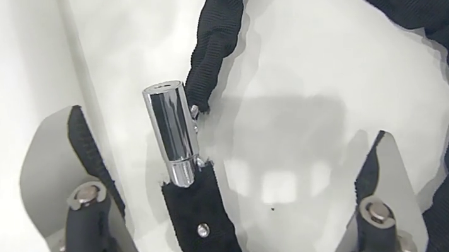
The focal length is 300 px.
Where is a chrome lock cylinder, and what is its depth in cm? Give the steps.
Pixel: (171, 139)
Endpoints: (162, 82), (193, 182)
Size in pixels = √((193 − 162)² + (182 − 82)²) = 105 px
Physical size ≈ 4.8 cm
Depth = focal length × physical size / size in pixels = 300 × 4.8 / 105 = 13.7 cm
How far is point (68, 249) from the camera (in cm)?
7.7
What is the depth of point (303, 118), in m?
0.163
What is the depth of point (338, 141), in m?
0.158
